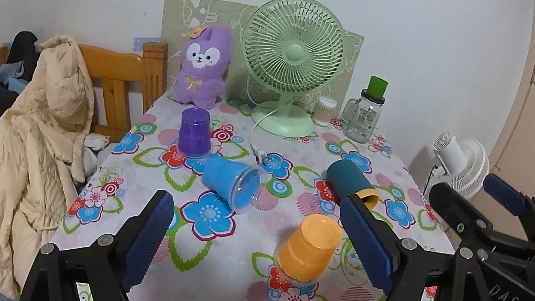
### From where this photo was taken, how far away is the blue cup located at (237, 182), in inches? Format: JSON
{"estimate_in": 12.1}

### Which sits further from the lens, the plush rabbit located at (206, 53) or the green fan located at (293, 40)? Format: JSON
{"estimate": "plush rabbit"}

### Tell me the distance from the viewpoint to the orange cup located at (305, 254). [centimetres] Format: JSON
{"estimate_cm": 23.0}

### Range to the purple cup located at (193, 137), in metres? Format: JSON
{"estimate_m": 0.412}

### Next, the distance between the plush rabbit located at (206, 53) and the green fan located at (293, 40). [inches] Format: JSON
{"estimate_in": 9.9}

